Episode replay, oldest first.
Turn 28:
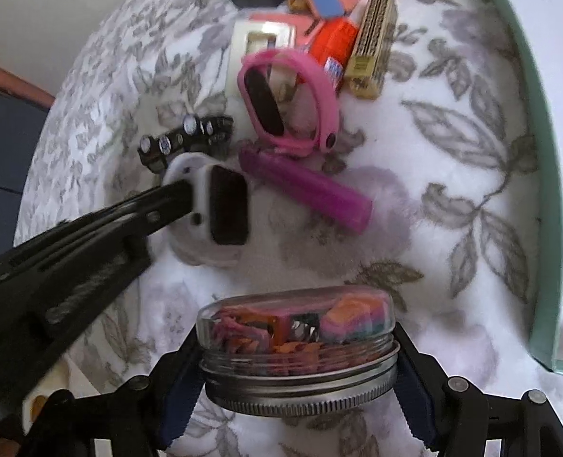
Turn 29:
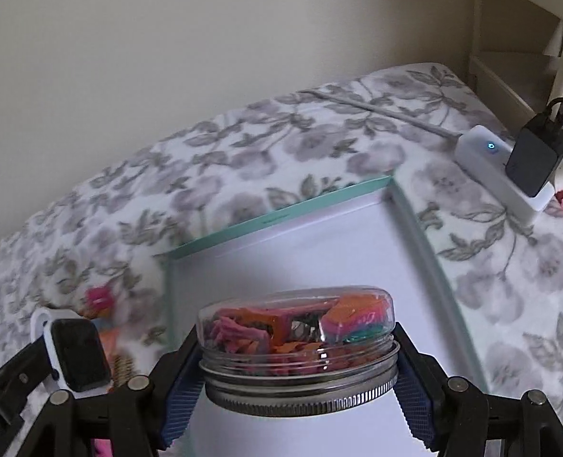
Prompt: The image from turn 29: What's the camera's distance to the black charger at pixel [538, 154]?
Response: 16.4 centimetres.

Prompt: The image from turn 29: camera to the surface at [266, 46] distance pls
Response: 36.8 centimetres.

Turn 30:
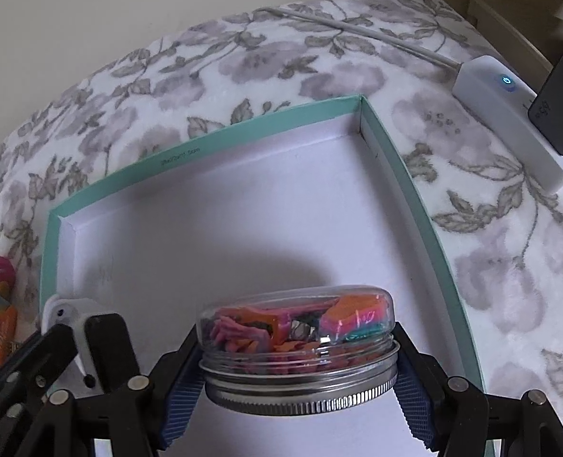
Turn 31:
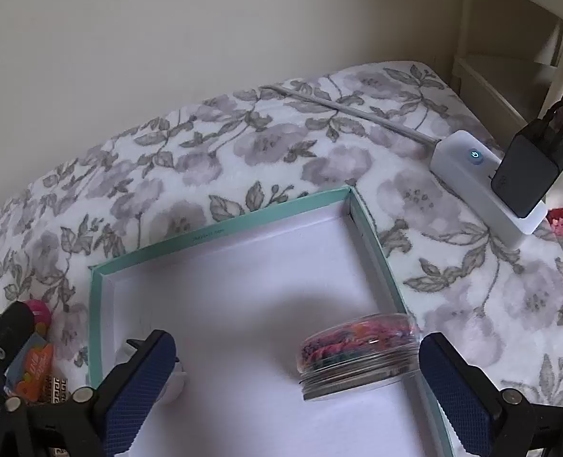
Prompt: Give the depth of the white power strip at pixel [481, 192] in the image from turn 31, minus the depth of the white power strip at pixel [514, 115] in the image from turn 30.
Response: 5.7 centimetres.

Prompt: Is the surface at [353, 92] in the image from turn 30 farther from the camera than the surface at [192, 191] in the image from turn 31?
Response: No.

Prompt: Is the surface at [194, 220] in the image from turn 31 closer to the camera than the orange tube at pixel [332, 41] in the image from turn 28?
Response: No.

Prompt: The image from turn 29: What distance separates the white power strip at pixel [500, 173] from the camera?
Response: 22.2 centimetres.

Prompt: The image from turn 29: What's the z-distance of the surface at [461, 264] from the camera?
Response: 21.9 centimetres.

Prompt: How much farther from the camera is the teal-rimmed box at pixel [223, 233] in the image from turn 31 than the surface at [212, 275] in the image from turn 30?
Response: 6.7 centimetres.

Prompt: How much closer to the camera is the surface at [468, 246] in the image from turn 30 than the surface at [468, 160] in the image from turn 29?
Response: 11.4 centimetres.

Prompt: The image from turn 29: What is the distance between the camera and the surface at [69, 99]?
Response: 36.0 centimetres.

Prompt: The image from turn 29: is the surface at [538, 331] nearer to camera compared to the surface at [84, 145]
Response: Yes.

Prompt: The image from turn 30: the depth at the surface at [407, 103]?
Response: 18.6 centimetres.

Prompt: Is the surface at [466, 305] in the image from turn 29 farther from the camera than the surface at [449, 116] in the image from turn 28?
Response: Yes.

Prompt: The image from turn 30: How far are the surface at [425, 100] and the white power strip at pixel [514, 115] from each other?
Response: 6.9 centimetres.

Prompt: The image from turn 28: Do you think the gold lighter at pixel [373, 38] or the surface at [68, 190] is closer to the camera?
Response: The gold lighter at pixel [373, 38].

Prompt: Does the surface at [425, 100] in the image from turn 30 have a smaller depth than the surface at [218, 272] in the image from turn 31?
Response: Yes.

